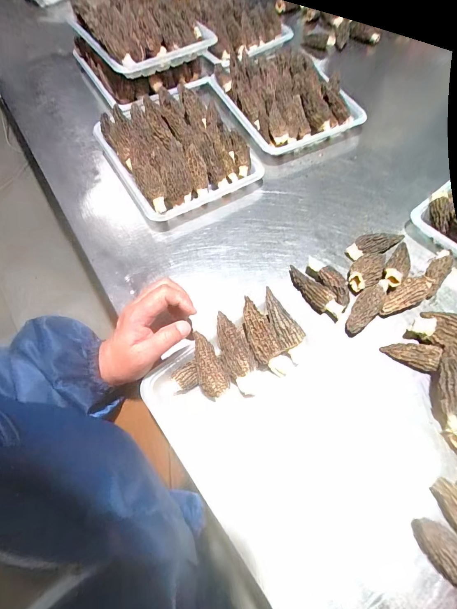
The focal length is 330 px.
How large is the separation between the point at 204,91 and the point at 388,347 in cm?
61.8

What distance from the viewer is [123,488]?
209 mm

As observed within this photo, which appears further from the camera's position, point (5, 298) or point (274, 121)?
point (5, 298)

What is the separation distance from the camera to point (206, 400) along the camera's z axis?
0.392 m

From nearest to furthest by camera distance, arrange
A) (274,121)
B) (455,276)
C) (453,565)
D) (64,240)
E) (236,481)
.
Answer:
1. (453,565)
2. (236,481)
3. (455,276)
4. (274,121)
5. (64,240)

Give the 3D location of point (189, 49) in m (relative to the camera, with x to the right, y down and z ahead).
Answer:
(-0.075, -0.485, 0.621)

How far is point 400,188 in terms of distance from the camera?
53.3 centimetres

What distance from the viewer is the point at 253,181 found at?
52.2 centimetres

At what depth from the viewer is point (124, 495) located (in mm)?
205

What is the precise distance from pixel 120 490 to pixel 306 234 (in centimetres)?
41.3

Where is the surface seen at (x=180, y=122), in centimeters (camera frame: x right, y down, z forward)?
(-8.1, -30.6, 54.9)

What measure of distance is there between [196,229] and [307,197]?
19.2 cm

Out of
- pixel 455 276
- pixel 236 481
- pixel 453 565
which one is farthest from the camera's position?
pixel 455 276

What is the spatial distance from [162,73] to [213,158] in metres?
0.264

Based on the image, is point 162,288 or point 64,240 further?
point 64,240

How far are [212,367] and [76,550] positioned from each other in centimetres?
21.4

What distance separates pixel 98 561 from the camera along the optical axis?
165 millimetres

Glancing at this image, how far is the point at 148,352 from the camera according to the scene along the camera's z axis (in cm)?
34.0

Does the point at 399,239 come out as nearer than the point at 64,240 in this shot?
Yes

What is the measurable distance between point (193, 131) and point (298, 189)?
205mm

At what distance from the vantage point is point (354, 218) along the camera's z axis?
51.0 cm

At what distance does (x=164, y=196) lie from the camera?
0.482 m

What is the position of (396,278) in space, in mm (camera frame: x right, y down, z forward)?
(213, -33, 414)
